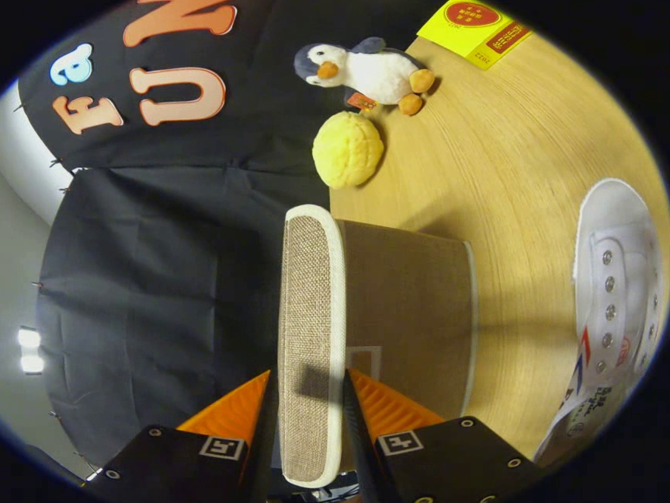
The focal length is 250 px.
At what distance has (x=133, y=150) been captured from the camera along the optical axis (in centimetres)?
71.0

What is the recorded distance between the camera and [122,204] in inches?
29.63

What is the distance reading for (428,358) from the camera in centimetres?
20.4

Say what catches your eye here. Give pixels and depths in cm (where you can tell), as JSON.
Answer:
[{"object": "wooden counter", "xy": [498, 157], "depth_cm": 23.4}, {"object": "plush penguin", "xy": [370, 71]}, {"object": "yellow card", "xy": [473, 29]}, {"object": "round yellow plush ball", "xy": [347, 149], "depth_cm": 47.5}, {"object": "storage box lid", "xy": [308, 344]}, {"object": "white lace-up shoe", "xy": [614, 289]}]

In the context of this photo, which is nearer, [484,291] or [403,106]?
[484,291]

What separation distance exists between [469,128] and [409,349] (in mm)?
317

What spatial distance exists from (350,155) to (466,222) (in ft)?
0.96

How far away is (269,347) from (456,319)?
0.77 meters

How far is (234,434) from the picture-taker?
2.48 inches

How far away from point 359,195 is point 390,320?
45.7cm

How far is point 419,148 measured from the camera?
1.223ft

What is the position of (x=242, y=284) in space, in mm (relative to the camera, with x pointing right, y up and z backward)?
(-327, -135, -856)

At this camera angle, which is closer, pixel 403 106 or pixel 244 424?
pixel 244 424

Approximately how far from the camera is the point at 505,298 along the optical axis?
22.7 cm

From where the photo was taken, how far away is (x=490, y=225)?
0.25 m

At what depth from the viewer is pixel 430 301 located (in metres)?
0.22

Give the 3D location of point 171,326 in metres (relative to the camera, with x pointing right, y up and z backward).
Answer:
(-0.570, -0.300, -0.726)

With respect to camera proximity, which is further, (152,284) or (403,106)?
(152,284)
